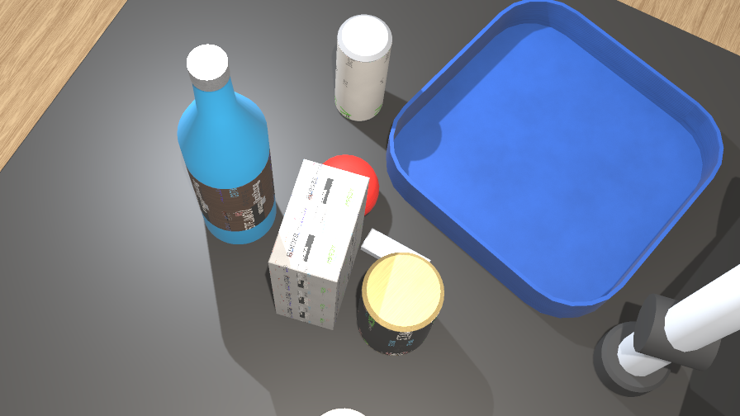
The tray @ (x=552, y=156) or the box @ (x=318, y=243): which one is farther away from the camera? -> the tray
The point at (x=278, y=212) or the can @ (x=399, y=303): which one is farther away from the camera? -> the point at (x=278, y=212)
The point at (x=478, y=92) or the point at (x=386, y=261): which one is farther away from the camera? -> the point at (x=478, y=92)
